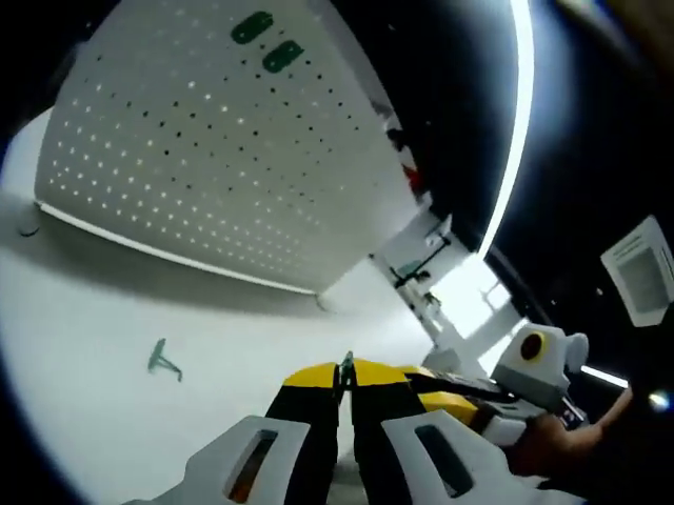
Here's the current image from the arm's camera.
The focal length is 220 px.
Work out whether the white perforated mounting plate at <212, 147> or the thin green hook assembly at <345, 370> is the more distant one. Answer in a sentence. The white perforated mounting plate sits farther back.
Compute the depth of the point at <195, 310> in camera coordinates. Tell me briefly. Roughly 265 millimeters from the viewpoint.
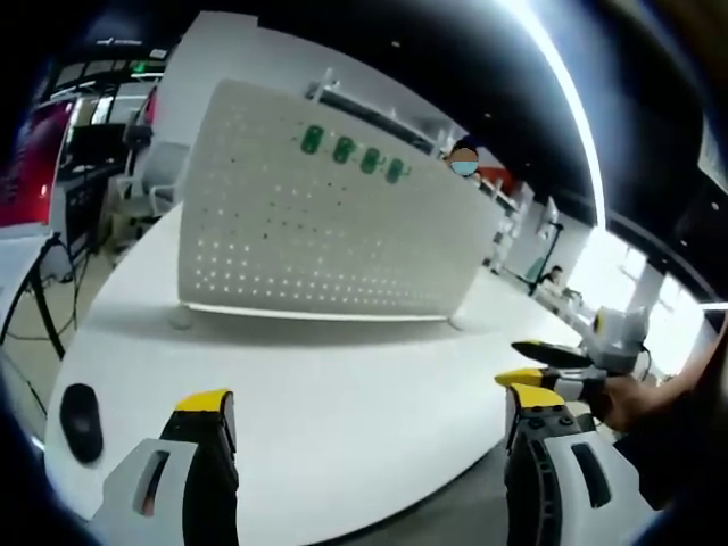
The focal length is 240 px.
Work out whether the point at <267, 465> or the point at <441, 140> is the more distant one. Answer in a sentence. The point at <441, 140> sits farther back.
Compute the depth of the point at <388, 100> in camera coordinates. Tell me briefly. Roughly 2504 millimeters from the viewpoint.
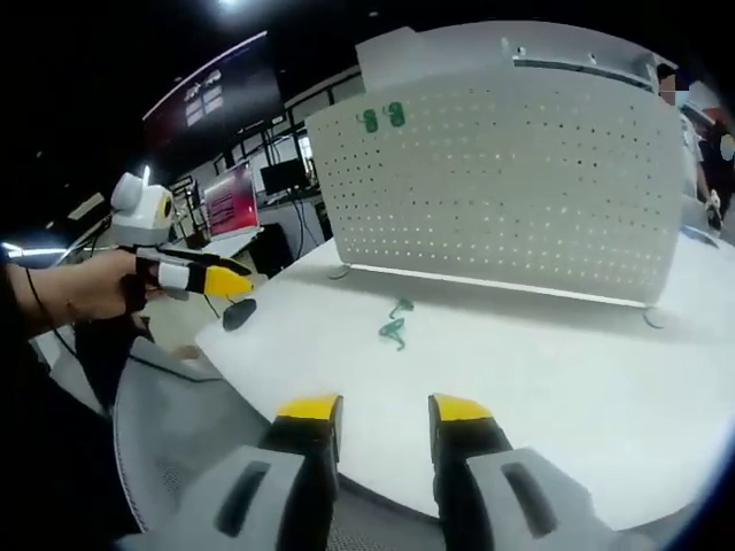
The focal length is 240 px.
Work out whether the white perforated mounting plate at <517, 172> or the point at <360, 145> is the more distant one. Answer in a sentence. The point at <360, 145> sits farther back.
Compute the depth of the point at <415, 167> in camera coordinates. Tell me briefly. Roughly 373 millimeters from the viewpoint.
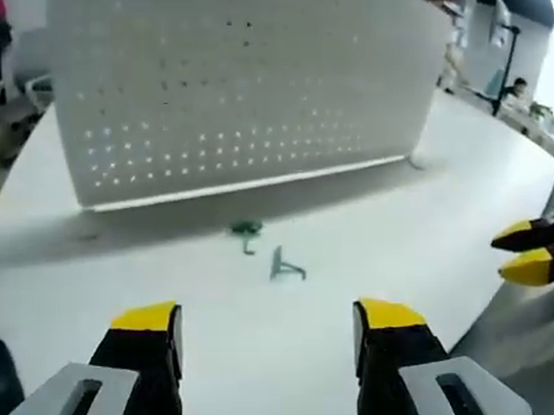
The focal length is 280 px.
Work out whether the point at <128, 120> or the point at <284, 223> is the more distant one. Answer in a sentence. The point at <284, 223> sits farther back.
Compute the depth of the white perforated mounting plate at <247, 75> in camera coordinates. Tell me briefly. Roughly 335 millimeters from the viewpoint.
